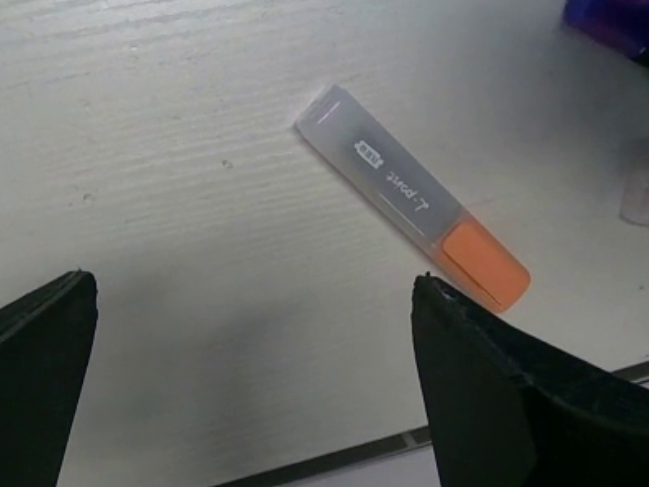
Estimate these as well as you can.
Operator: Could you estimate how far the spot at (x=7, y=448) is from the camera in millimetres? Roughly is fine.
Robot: 100 millimetres
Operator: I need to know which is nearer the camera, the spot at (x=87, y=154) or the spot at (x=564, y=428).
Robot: The spot at (x=564, y=428)
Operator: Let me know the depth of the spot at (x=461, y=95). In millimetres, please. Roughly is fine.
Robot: 259 millimetres
